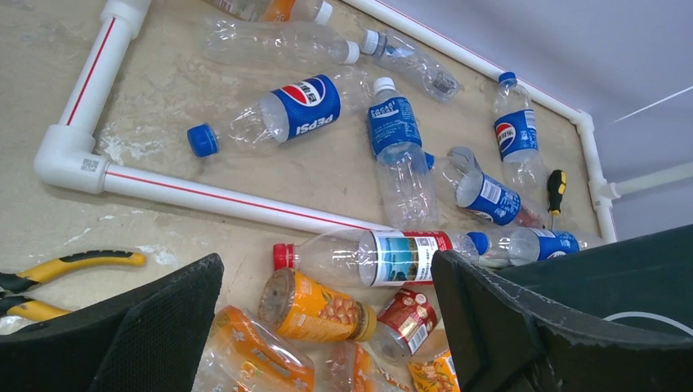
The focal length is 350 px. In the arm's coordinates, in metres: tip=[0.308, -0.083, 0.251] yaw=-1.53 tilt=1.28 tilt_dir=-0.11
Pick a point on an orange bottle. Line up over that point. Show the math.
Orange bottle: pixel (315, 308)
Where the gripper would land: (226, 307)
Error right in the picture: about 0.066 m
Error up in the picture: about -0.003 m
Picture right, in the arm's axes = (cos(yaw), sin(yaw)) = (cos(-1.53), sin(-1.53)) = (0.041, -0.999)
Picture up, in the arm's axes = (-sin(yaw), cos(yaw)) = (0.999, 0.041)
Move = error right * picture right + error up * picture up = 0.066 * (0.041, -0.999) + (-0.003) * (0.999, 0.041) = (0.000, -0.066) m
Goal = tip + move = (0.308, -0.083) + (0.000, -0.066) = (0.308, -0.149) m
Length of the move = sqrt(0.000^2 + (-0.066)^2) = 0.066 m
Lined up to begin with (within 0.02 m)? 0.066 >= 0.02, so no
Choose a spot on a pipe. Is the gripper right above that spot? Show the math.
Pipe: pixel (221, 200)
Where the gripper would land: (226, 307)
Error right in the picture: about -0.024 m
Error up in the picture: about 0.098 m
Picture right, in the arm's axes = (cos(yaw), sin(yaw)) = (cos(-1.53), sin(-1.53)) = (0.041, -0.999)
Picture up, in the arm's axes = (-sin(yaw), cos(yaw)) = (0.999, 0.041)
Move = error right * picture right + error up * picture up = -0.024 * (0.041, -0.999) + 0.098 * (0.999, 0.041) = (0.097, 0.028) m
Goal = tip + move = (0.308, -0.083) + (0.097, 0.028) = (0.405, -0.055) m
Length of the move = sqrt(0.097^2 + 0.028^2) = 0.101 m
Lined up (within 0.02 m)? 0.101 >= 0.02, so no
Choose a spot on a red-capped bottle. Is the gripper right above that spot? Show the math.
Red-capped bottle: pixel (384, 258)
Where the gripper would land: (226, 307)
Error right in the picture: about 0.139 m
Error up in the picture: about 0.052 m
Picture right, in the arm's axes = (cos(yaw), sin(yaw)) = (cos(-1.53), sin(-1.53)) = (0.041, -0.999)
Picture up, in the arm's axes = (-sin(yaw), cos(yaw)) = (0.999, 0.041)
Move = error right * picture right + error up * picture up = 0.139 * (0.041, -0.999) + 0.052 * (0.999, 0.041) = (0.058, -0.137) m
Goal = tip + move = (0.308, -0.083) + (0.058, -0.137) = (0.366, -0.220) m
Length of the move = sqrt(0.058^2 + (-0.137)^2) = 0.149 m
Lined up (within 0.02 m)? 0.149 >= 0.02, so no
